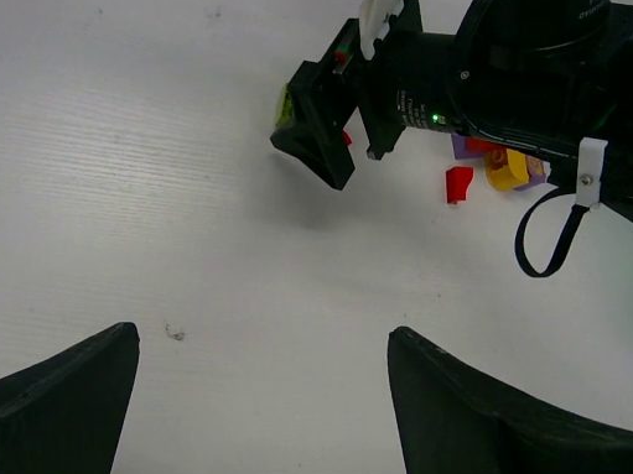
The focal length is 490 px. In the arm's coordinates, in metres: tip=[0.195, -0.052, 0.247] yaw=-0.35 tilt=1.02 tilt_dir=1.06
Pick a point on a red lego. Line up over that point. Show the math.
Red lego: pixel (458, 183)
Going straight down, the gripper lands at: (191, 335)
Gap right in the image ≈ 0.233 m
Gap up in the image ≈ 0.138 m
Image right, in the arm's axes = (cos(yaw), sin(yaw)) = (cos(-0.35), sin(-0.35)) = (0.939, -0.343)
Image up, in the arm's axes = (-sin(yaw), cos(yaw)) = (0.343, 0.939)
Move = gap right × image right + gap up × image up = 0.233 × (0.939, -0.343) + 0.138 × (0.343, 0.939) = (0.266, 0.050) m
Target = tip + move = (0.195, -0.052) + (0.266, 0.050) = (0.461, -0.002) m
Distance to move = √(0.266² + 0.050²) = 0.271 m
Lined up before the move (within 0.02 m)? 0.271 ≥ 0.02, so no
